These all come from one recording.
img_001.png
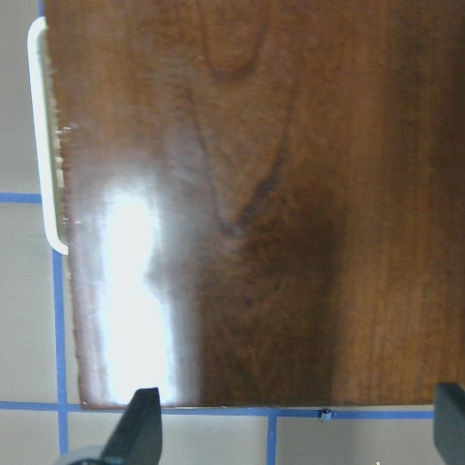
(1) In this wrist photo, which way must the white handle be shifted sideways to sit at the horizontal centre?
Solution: right
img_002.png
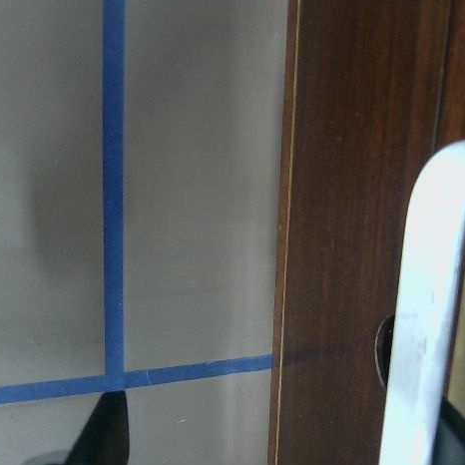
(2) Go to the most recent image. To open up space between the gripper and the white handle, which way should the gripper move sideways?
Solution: left
